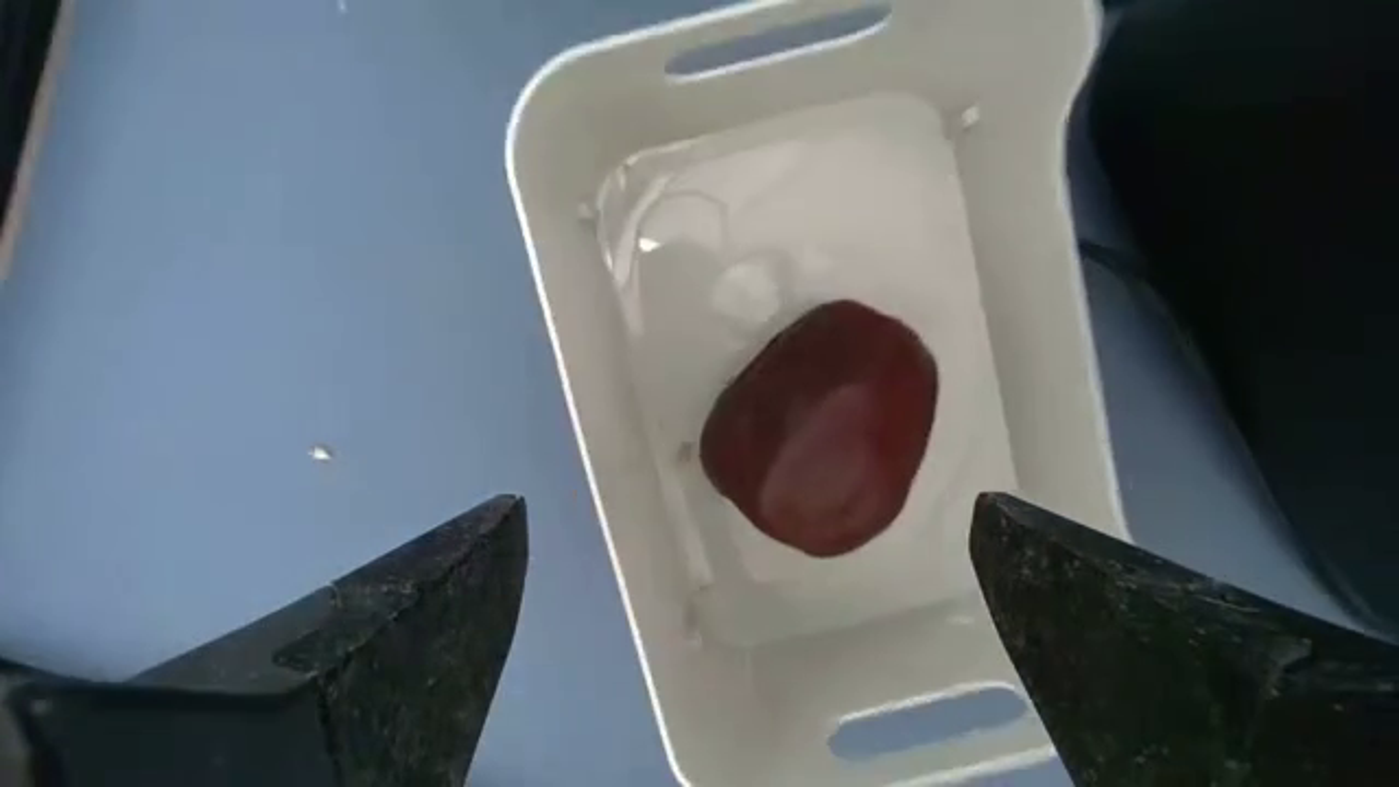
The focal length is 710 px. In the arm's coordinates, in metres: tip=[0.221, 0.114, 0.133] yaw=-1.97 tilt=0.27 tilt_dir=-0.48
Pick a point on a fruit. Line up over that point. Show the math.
Fruit: at (825, 427)
Where the gripper would land: (734, 438)
Offset right in the image: about 0.024 m
Offset up in the image: about 0.005 m
Image right, in the arm's axes = (cos(yaw), sin(yaw)) = (cos(-1.97), sin(-1.97)) = (-0.389, -0.921)
Image up, in the arm's axes = (-sin(yaw), cos(yaw)) = (0.921, -0.389)
Move = offset right * image right + offset up * image up = 0.024 * (-0.389, -0.921) + 0.005 * (0.921, -0.389) = (-0.005, -0.024) m
Goal = tip + move = (0.221, 0.114) + (-0.005, -0.024) = (0.216, 0.090) m
Length of the move = sqrt((-0.005)^2 + (-0.024)^2) = 0.025 m
Already lined up (within 0.02 m)? 0.025 >= 0.02, so no
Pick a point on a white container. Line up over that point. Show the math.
White container: at (573, 151)
Where the gripper would land: (734, 438)
Offset right in the image: about -0.045 m
Offset up in the image: about 0.081 m
Image right, in the arm's axes = (cos(yaw), sin(yaw)) = (cos(-1.97), sin(-1.97)) = (-0.389, -0.921)
Image up, in the arm's axes = (-sin(yaw), cos(yaw)) = (0.921, -0.389)
Move = offset right * image right + offset up * image up = -0.045 * (-0.389, -0.921) + 0.081 * (0.921, -0.389) = (0.092, 0.010) m
Goal = tip + move = (0.221, 0.114) + (0.092, 0.010) = (0.313, 0.124) m
Length of the move = sqrt(0.092^2 + 0.010^2) = 0.093 m
Already lined up (within 0.02 m)? 0.093 >= 0.02, so no
